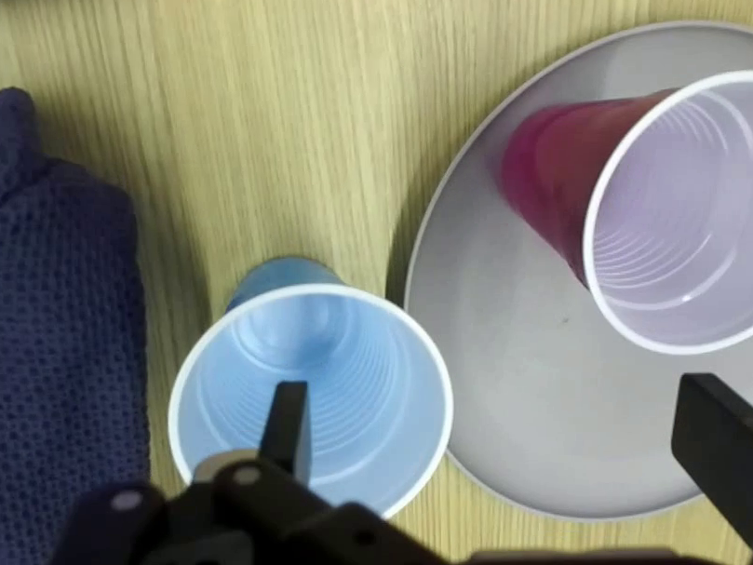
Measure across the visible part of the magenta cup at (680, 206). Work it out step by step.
Actual size ~ 8.8 cm
Opposite edges: (658, 92), (708, 351)
Apparent size = sqrt((708 - 658)**2 + (351 - 92)**2) = 264 px
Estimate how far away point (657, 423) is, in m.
0.390
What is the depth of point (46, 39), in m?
0.274
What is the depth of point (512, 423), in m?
0.373
